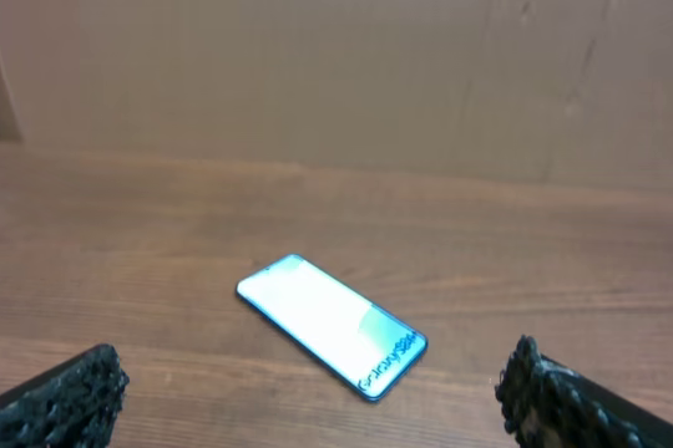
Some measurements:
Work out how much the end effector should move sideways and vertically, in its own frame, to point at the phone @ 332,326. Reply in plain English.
Aligning the claw with the phone @ 332,326 in gripper coordinates takes 1.0 cm to the right and 14.4 cm down.

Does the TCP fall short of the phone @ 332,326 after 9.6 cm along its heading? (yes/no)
Yes.

